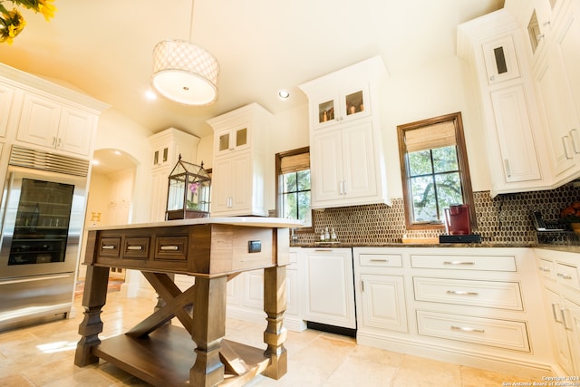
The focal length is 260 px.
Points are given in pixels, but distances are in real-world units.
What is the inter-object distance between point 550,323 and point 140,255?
2.71m

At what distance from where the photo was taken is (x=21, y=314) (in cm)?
278

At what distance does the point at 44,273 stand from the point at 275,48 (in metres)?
3.81

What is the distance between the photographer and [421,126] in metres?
2.89

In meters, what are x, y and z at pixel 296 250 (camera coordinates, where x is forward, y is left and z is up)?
(2.83, -0.08, -0.63)

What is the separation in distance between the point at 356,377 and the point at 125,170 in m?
6.98

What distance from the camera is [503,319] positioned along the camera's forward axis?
6.03ft

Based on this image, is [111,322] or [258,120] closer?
[111,322]

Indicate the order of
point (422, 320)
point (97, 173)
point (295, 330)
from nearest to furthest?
point (422, 320) < point (295, 330) < point (97, 173)

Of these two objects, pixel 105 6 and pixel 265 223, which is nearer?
pixel 265 223

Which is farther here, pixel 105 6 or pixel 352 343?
pixel 105 6

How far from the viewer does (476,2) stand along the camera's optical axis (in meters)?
2.31

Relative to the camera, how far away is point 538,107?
2031 mm

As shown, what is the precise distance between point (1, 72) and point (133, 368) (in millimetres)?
3614

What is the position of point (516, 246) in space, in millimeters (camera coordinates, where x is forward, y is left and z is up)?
(1862, -1648, -390)

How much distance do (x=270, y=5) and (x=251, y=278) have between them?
9.88 ft

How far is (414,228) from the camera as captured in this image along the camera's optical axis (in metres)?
2.75

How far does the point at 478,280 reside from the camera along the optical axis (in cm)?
194

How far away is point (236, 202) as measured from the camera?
371 centimetres

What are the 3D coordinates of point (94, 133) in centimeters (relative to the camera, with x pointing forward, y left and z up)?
(364, 279, 85)

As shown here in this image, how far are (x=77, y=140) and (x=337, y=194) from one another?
354 centimetres

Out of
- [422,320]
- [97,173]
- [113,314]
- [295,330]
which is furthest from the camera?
[97,173]

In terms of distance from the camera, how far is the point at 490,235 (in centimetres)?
238
